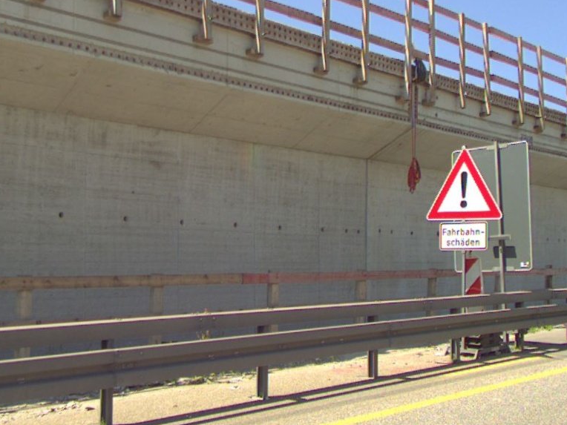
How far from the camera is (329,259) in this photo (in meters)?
14.3

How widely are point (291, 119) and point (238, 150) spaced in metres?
1.03

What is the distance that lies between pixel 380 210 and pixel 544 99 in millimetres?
5851

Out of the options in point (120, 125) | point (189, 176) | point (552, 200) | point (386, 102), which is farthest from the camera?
point (552, 200)

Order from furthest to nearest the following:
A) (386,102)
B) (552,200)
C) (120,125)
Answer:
(552,200), (386,102), (120,125)

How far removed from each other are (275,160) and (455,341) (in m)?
4.43

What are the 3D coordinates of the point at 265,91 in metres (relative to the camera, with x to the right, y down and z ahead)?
(-0.32, -1.81, 11.64)

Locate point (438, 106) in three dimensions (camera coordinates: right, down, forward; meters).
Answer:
(3.04, -2.03, 15.49)

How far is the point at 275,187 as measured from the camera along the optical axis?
13239 mm

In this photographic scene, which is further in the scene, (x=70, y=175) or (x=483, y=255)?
(x=483, y=255)

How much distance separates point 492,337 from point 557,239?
1151 cm

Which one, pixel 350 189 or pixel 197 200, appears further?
pixel 350 189

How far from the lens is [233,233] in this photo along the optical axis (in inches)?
488

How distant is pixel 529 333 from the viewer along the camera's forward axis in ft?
47.1

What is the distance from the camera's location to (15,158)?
9397 mm

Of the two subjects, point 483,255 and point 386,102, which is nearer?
point 483,255

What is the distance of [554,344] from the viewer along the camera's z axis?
500 inches

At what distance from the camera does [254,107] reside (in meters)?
11.9

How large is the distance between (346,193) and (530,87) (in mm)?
6218

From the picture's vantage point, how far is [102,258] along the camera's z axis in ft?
34.1

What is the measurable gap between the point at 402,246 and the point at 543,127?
17.4 ft

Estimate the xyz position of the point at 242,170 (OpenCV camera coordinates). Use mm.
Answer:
(-727, -687, 12643)

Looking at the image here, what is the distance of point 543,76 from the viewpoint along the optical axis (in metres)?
18.9
